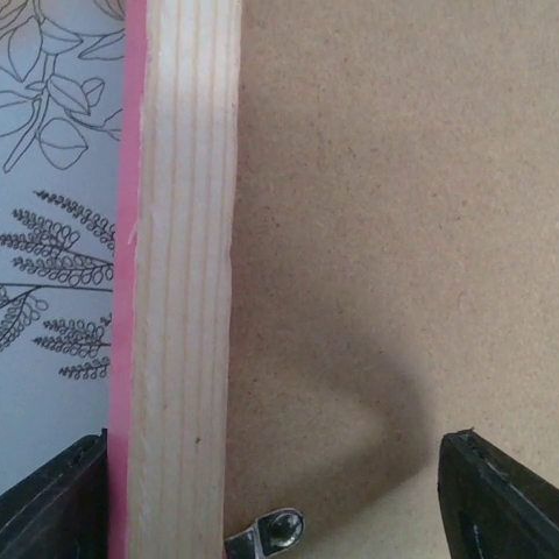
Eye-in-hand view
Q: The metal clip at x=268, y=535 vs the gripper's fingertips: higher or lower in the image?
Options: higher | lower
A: lower
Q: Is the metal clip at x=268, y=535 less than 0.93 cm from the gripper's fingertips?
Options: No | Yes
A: No
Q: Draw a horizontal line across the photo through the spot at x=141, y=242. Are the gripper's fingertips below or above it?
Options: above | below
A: below
